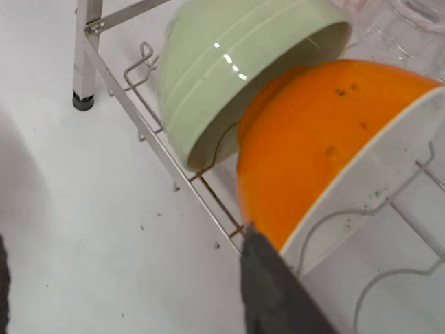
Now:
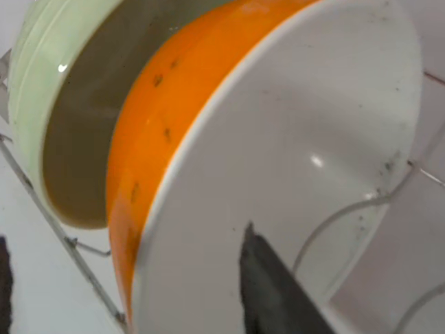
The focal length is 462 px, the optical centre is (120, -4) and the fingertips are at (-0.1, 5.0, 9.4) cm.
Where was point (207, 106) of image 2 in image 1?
[369, 142]
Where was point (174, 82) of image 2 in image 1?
[321, 111]
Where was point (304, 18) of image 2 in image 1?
[424, 99]
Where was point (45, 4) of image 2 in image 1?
[229, 20]
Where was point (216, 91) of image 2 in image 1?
[377, 134]
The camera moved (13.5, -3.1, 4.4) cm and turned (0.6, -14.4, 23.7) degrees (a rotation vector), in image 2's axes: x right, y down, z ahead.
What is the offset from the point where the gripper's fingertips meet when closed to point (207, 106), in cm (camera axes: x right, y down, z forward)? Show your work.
Match in image 1: (369, 142)
Lens distortion: small
With the camera's turn undone = (369, 142) rotated by (-0.6, 14.4, -23.7) degrees = (596, 15)
Disparity in x = 596 − 207 = 389 px
Pixels from centre = 596 − 120 = 476 px
Depth = (focal length × move right − pixels from centre × move ahead) / disparity = (462 × 13.5 − 476 × 4.4) / 389 = (6237 − 2094.4) / 389 = 4142.6 / 389 = 10.6 cm
Right of the camera = (x − centre x) × depth / focal length = (207 − 120) × 10.6 / 462 = 2.0 cm
Down from the camera = (y − centre y) × depth / focal length = (106 − (-4)) × 10.6 / 462 = 2.5 cm
Offset = (right, down, depth) − fingertips = (2.0, 2.5, 10.6) − (-0.1, 5.0, 9.4) = (2.1, -2.5, 1.2) cm
Is that point where the fingertips would close? no
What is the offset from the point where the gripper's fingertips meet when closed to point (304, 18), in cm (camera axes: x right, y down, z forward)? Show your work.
Match in image 1: (424, 99)
Lens distortion: small
With the camera's turn undone = (424, 99) rotated by (-0.6, 14.4, -23.7) degrees = (650, -61)
Disparity in x = 650 − 304 = 346 px
Pixels from centre = 650 − 120 = 530 px
Depth = (focal length × move right − pixels from centre × move ahead) / disparity = (462 × 13.5 − 530 × 4.4) / 346 = (6237 − 2332) / 346 = 3905 / 346 = 11.3 cm
Right of the camera = (x − centre x) × depth / focal length = (304 − 120) × 11.3 / 462 = 4.5 cm
Down from the camera = (y − centre y) × depth / focal length = (18 − (-4)) × 11.3 / 462 = 0.5 cm
Offset = (right, down, depth) − fingertips = (4.5, 0.5, 11.3) − (-0.1, 5.0, 9.4) = (4.6, -4.5, 1.9) cm
Is that point where the fingertips would close? no
